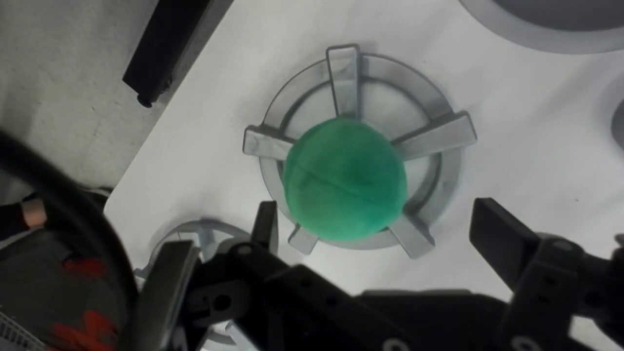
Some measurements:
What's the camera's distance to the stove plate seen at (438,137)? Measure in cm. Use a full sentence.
In camera coordinates, the stove plate seen at (438,137) has a depth of 21.4 cm.
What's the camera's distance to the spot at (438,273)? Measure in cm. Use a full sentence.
In camera coordinates, the spot at (438,273) has a depth of 26.2 cm.
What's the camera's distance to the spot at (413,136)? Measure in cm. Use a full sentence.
In camera coordinates, the spot at (413,136) has a depth of 22.0 cm.
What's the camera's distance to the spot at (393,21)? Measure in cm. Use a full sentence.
In camera coordinates, the spot at (393,21) has a depth of 21.1 cm.
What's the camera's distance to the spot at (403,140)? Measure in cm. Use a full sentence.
In camera coordinates, the spot at (403,140) has a depth of 22.3 cm.
